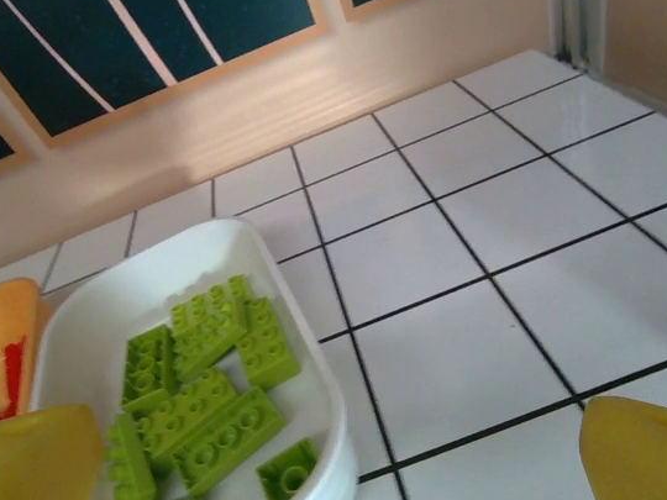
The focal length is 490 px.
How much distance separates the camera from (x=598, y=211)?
13.36 inches

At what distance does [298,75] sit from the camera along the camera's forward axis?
53.1 cm

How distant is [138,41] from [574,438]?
496mm

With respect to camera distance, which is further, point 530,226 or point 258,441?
point 530,226

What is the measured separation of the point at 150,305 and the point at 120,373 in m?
0.056

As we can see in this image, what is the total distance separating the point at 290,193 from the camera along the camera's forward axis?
0.491m

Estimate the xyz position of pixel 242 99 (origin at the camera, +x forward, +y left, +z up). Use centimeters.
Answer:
(53.4, 10.0, 16.6)

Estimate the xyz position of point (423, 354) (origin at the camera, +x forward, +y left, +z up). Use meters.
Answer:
(0.300, -0.055, -0.064)

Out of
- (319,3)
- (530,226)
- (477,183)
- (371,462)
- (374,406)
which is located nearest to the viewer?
(371,462)

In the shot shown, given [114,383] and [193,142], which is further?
[193,142]

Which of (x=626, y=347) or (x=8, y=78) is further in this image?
(x=8, y=78)

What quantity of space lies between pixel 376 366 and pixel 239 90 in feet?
1.169

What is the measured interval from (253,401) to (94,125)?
377mm

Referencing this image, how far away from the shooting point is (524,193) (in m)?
0.378

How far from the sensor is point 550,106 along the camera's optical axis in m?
0.456

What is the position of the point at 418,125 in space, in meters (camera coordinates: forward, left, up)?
(0.508, -0.088, 0.130)

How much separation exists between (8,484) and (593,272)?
31.5 cm

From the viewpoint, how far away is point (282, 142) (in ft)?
1.871

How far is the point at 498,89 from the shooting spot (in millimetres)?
511

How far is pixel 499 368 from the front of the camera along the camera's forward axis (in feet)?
0.907

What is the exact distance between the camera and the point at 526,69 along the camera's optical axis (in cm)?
52.3

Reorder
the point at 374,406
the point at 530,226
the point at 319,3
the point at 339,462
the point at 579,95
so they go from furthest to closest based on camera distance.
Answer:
the point at 319,3 > the point at 579,95 > the point at 530,226 > the point at 374,406 > the point at 339,462

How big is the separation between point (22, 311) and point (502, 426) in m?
0.389
